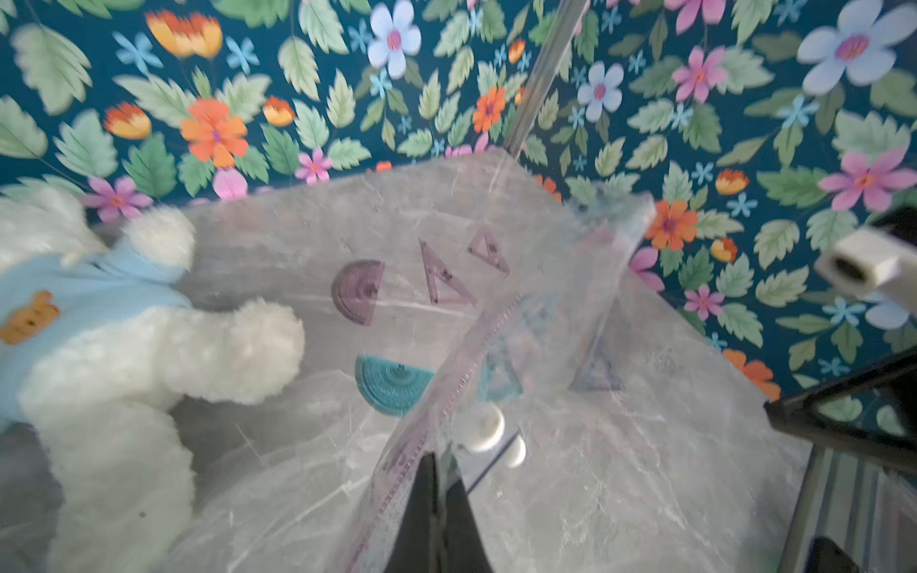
Q1. What distance is there between the teal protractor at (389, 383) and the purple protractor at (355, 287)? Roughly is fine.
A1. Roughly 129 millimeters.

Q2. Quick check: the purple protractor at (355, 287) wider than 40 millimeters?
A2. Yes.

Q3. Which one is more distant from the lens: the teal protractor at (389, 383) or the purple protractor at (355, 287)?
A3. The purple protractor.

